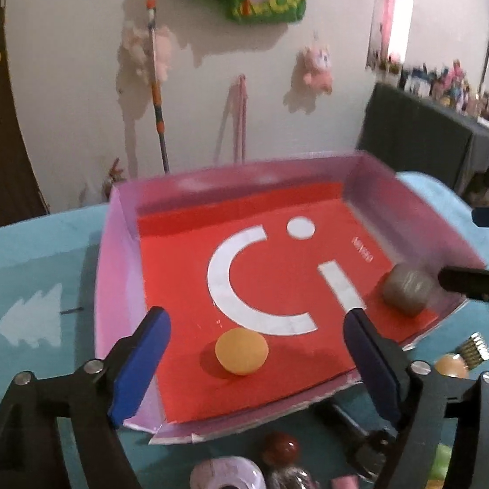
**Question:** I want to know how far the orange ball @ [242, 350] is from the camera.
Options: 9 centimeters | 37 centimeters | 18 centimeters | 75 centimeters
**Answer:** 18 centimeters

**Question:** Teleop here, how wide is the orange ball @ [242, 350] so I can set the jaws?
Options: 1 centimeter | 4 centimeters | 2 centimeters | 8 centimeters
**Answer:** 4 centimeters

**Question:** Estimate how far from the lens the grey eye shadow case is.
Options: 42 centimeters | 22 centimeters
**Answer:** 22 centimeters

**Question:** Kindly provide the distance between the dark red ball @ [281, 447] and the grey eye shadow case @ [407, 288].
Options: 18 centimeters | 35 centimeters | 68 centimeters
**Answer:** 18 centimeters

**Question:** How far away does the dark red ball @ [281, 447] sit from the point where this was shot?
Options: 25 centimeters | 13 centimeters
**Answer:** 13 centimeters

